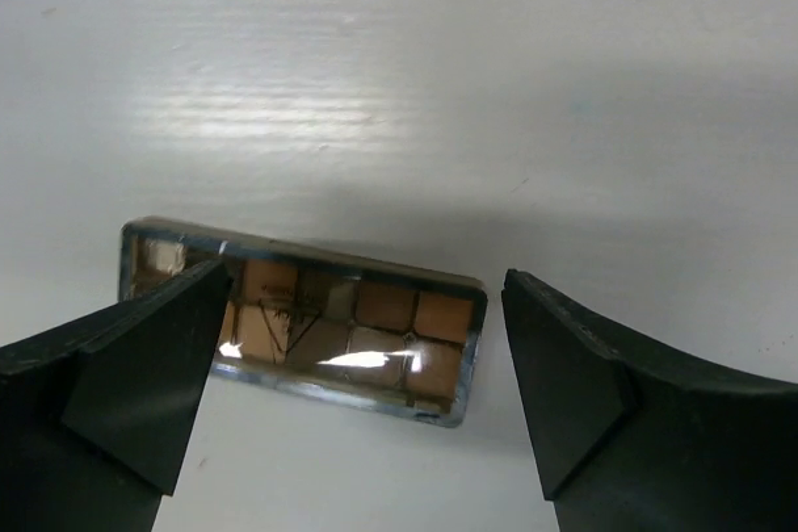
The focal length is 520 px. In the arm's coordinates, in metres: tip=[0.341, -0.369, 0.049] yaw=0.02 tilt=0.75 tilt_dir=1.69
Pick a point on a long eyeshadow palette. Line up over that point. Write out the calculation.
Long eyeshadow palette: at (344, 322)
Spot straight below the gripper: (373, 256)
Offset right in the image ≈ -0.009 m
Offset up in the image ≈ -0.024 m
Image right, in the arm's axes = (cos(yaw), sin(yaw)) = (cos(0.02), sin(0.02)) = (1.000, 0.020)
Image up, in the arm's axes = (-sin(yaw), cos(yaw)) = (-0.020, 1.000)
Move = offset right × image right + offset up × image up = -0.009 × (1.000, 0.020) + (-0.024) × (-0.020, 1.000) = (-0.009, -0.024) m
New position = tip + move = (0.341, -0.369) + (-0.009, -0.024) = (0.332, -0.393) m
Distance to move = √((-0.009)² + (-0.024)²) = 0.026 m
Lined up before the move (within 0.02 m)? 0.026 ≥ 0.02, so no
